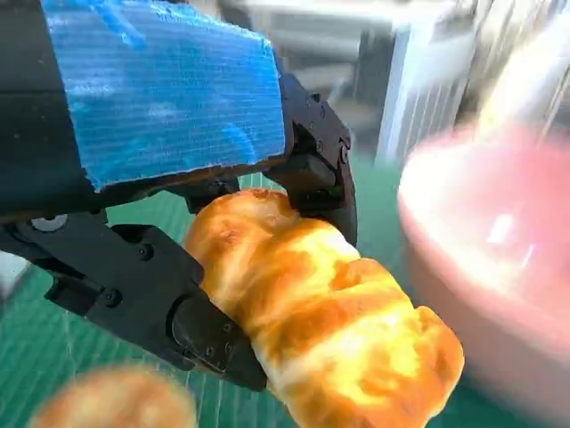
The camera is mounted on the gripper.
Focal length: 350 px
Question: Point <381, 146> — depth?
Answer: 1.386m

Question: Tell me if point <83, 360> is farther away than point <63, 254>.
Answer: yes

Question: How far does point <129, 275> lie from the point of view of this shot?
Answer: 0.076m

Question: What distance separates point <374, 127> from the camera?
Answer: 1.362m

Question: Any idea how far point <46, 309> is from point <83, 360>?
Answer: 0.056m

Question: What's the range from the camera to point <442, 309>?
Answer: 0.154m

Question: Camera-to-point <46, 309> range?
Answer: 0.237m

